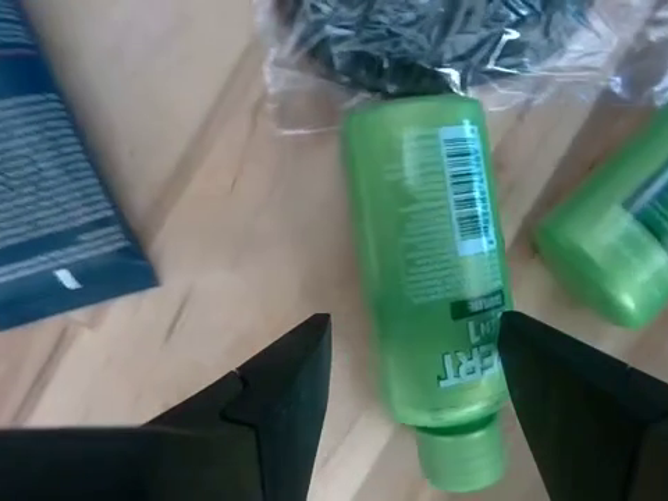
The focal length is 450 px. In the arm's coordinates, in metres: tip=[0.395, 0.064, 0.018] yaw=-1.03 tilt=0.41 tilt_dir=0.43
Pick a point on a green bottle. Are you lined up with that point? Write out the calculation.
Green bottle: at (430, 265)
Spot straight below the gripper: (423, 327)
Offset right in the image ≈ 0.001 m
Offset up in the image ≈ 0.016 m
Image right, in the arm's axes = (cos(yaw), sin(yaw)) = (cos(-1.03), sin(-1.03)) = (0.515, -0.857)
Image up, in the arm's axes = (-sin(yaw), cos(yaw)) = (0.857, 0.515)
Move = offset right × image right + offset up × image up = 0.001 × (0.515, -0.857) + 0.016 × (0.857, 0.515) = (0.014, 0.007) m
Goal = tip + move = (0.395, 0.064) + (0.014, 0.007) = (0.409, 0.071) m
Distance to move = √(0.014² + 0.007²) = 0.016 m
Lined up (within 0.02 m)? 0.016 < 0.02, so yes
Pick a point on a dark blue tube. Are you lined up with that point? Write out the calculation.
Dark blue tube: at (22, 153)
Spot straight below the gripper: (423, 327)
Offset right in the image ≈ -0.102 m
Offset up in the image ≈ 0.044 m
Image right, in the arm's axes = (cos(yaw), sin(yaw)) = (cos(-1.03), sin(-1.03)) = (0.515, -0.857)
Image up, in the arm's axes = (-sin(yaw), cos(yaw)) = (0.857, 0.515)
Move = offset right × image right + offset up × image up = -0.102 × (0.515, -0.857) + 0.044 × (0.857, 0.515) = (-0.015, 0.110) m
Goal = tip + move = (0.395, 0.064) + (-0.015, 0.110) = (0.380, 0.174) m
Distance to move = √((-0.015)² + 0.110²) = 0.111 m
Lined up (within 0.02 m)? 0.111 ≥ 0.02, so no
